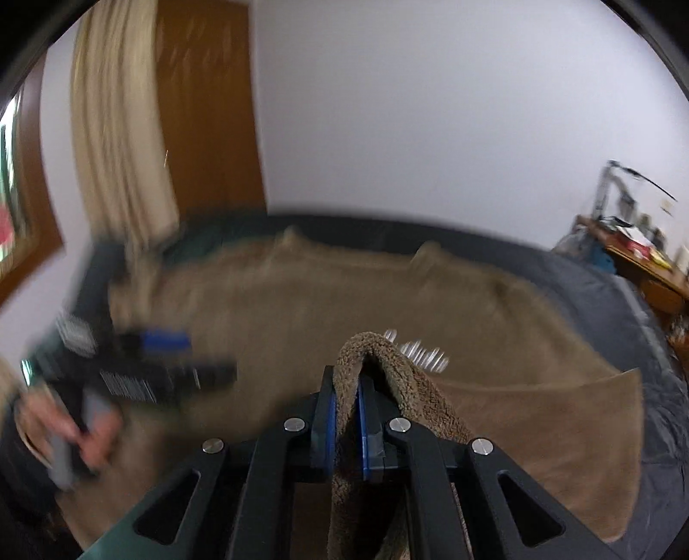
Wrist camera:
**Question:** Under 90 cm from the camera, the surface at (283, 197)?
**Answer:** no

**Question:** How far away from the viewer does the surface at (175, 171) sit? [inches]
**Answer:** 43.2 in

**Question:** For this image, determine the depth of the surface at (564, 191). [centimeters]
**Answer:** 112.0 cm

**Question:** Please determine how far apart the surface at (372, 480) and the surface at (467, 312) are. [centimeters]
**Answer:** 27.6 cm

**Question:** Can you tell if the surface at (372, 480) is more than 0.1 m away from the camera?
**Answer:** no

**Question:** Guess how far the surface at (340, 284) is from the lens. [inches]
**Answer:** 13.4 in

